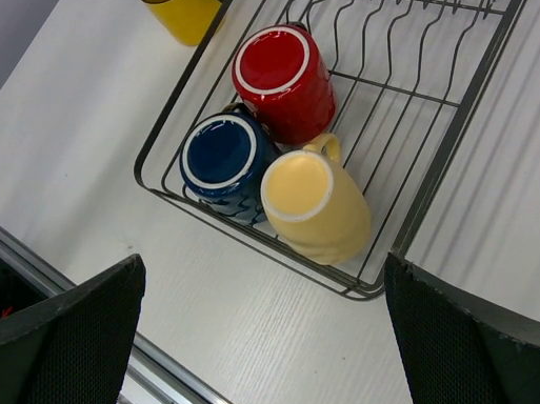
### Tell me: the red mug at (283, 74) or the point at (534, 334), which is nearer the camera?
The point at (534, 334) is nearer the lens.

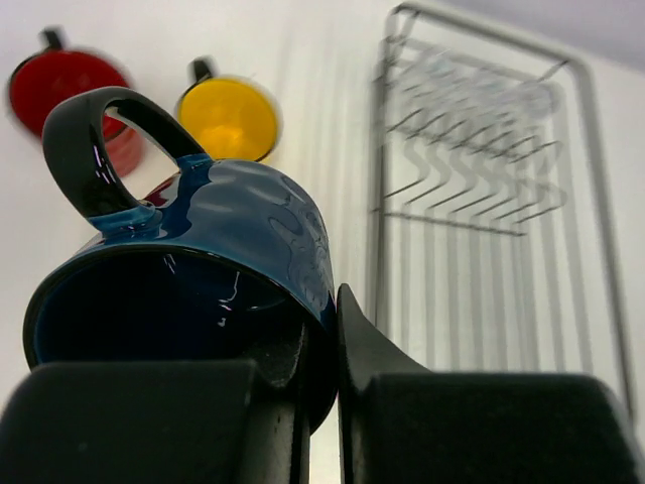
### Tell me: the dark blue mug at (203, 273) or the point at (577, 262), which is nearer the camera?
The dark blue mug at (203, 273) is nearer the lens.

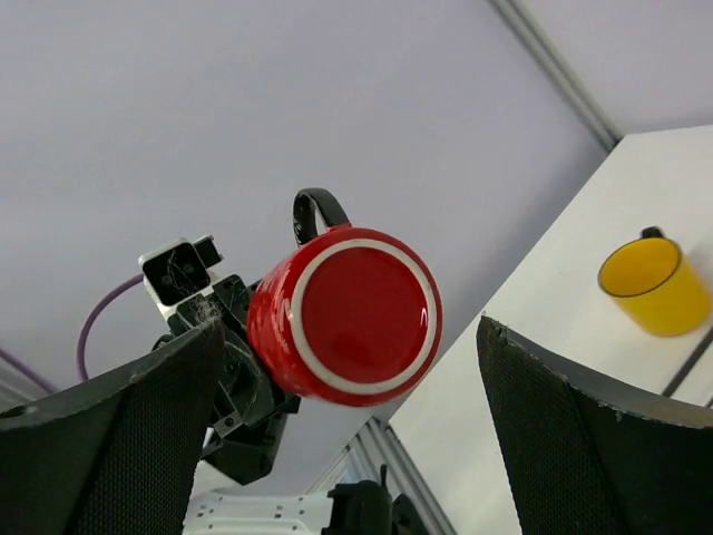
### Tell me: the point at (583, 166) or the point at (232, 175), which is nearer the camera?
The point at (232, 175) is nearer the lens.

